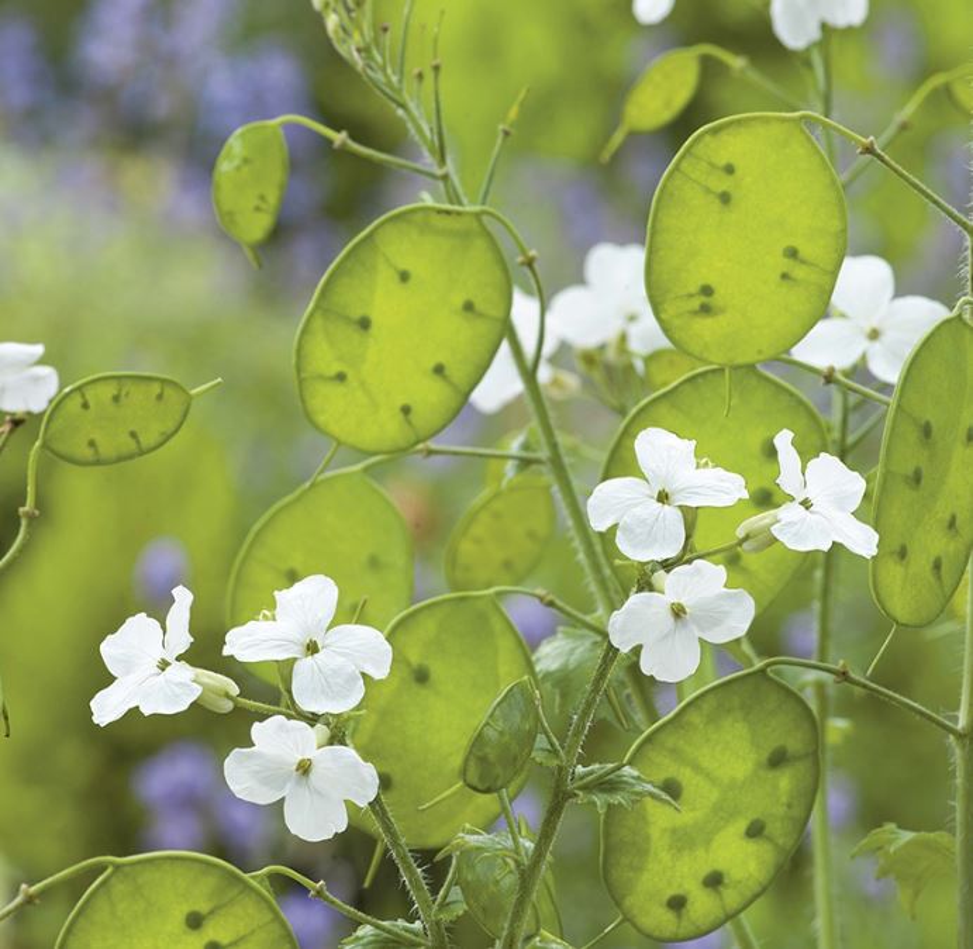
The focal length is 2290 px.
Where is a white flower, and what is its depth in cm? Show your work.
Location: (314, 646)
Edges: (254, 620), (383, 677)
Size in the image = sqrt((383 - 254)**2 + (677 - 620)**2) = 141 px
True size ~ 2.4 cm
Distance from the camera = focal length * true size / size in the image = 2290 * 2.4 / 141 = 39.0 cm
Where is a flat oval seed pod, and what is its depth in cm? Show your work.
Location: (720, 807)
Edges: (641, 931), (782, 683)
Size in the image = sqrt((782 - 641)**2 + (931 - 683)**2) = 285 px
True size ~ 5.0 cm
Distance from the camera = focal length * true size / size in the image = 2290 * 5.0 / 285 = 40.2 cm
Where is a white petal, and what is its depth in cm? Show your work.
Location: (265, 641)
Edges: (224, 644), (306, 639)
Size in the image = sqrt((306 - 224)**2 + (644 - 639)**2) = 82 px
True size ~ 1.4 cm
Distance from the camera = focal length * true size / size in the image = 2290 * 1.4 / 82 = 39.1 cm
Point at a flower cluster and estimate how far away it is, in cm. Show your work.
Location: (278, 737)
Edges: (120, 630), (376, 773)
Size in the image = sqrt((376 - 120)**2 + (773 - 630)**2) = 293 px
True size ~ 4.9 cm
Distance from the camera = focal length * true size / size in the image = 2290 * 4.9 / 293 = 38.3 cm
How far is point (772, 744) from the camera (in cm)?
40.0
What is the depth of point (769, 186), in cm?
40.6
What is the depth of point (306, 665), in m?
0.379
